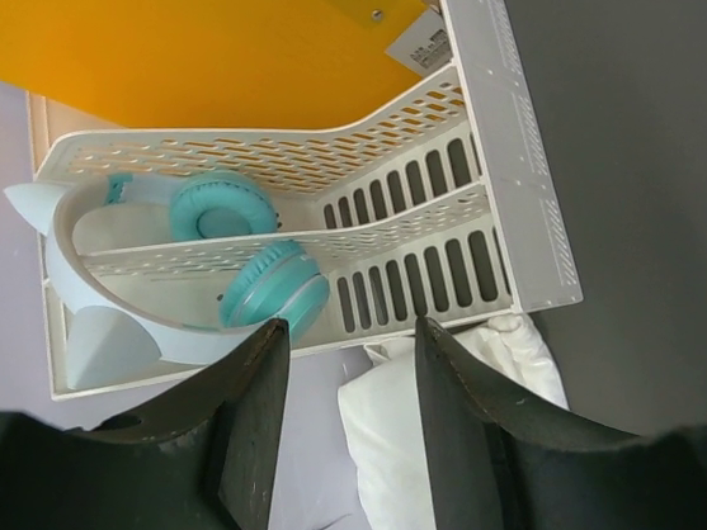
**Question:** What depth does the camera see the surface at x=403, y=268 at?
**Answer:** The camera is 18.0 in from the surface at x=403, y=268.

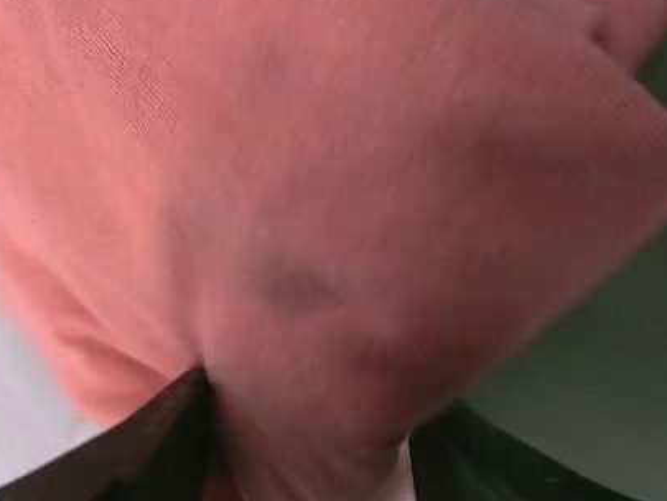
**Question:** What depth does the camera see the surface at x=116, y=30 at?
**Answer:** The camera is 4.2 in from the surface at x=116, y=30.

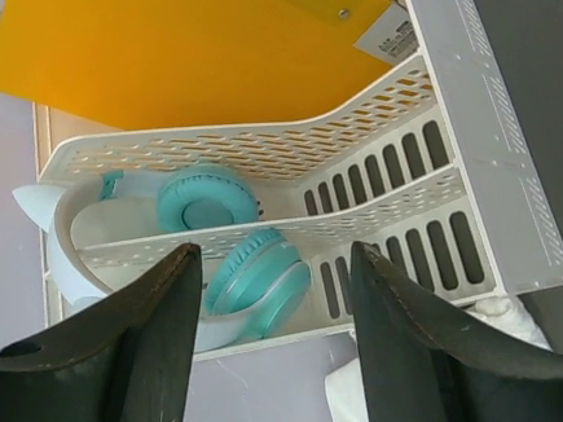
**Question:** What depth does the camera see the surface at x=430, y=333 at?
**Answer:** The camera is 3.3 in from the surface at x=430, y=333.

